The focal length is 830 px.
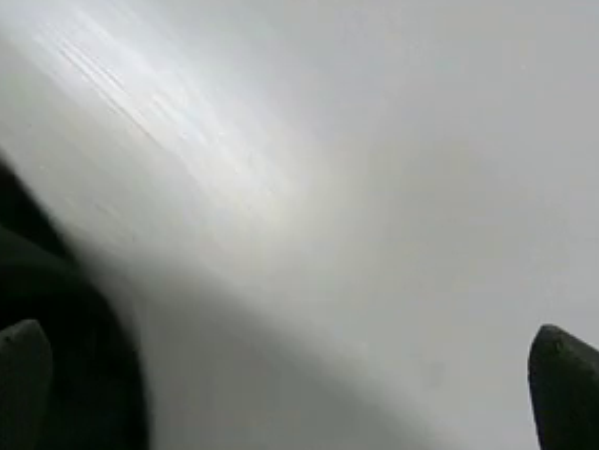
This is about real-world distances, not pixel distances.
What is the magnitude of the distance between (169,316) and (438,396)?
134 mm

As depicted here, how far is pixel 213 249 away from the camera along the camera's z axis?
0.402 meters

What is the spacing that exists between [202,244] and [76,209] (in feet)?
0.217

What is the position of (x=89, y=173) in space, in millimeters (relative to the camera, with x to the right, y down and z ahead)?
(-104, -25, 412)

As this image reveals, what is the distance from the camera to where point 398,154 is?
394mm

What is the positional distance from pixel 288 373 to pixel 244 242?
6.6cm

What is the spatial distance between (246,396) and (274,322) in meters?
0.038

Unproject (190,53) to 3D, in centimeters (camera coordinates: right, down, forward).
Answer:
(-5.4, -8.4, 40.9)

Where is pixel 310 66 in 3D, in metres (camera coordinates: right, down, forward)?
(0.005, -0.077, 0.402)

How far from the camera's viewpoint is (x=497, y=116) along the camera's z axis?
390 millimetres

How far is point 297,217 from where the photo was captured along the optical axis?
398mm

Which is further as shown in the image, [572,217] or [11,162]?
[11,162]

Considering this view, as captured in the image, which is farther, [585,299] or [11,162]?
[11,162]

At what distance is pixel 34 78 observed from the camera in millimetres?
418

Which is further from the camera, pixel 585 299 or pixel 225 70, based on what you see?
pixel 225 70

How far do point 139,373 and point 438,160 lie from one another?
17.7cm

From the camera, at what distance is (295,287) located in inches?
15.60

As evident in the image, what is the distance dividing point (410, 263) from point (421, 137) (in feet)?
0.198

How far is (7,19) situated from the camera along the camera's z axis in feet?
1.384

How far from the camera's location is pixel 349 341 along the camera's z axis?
1.285ft

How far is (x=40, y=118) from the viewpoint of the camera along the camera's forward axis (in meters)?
0.416
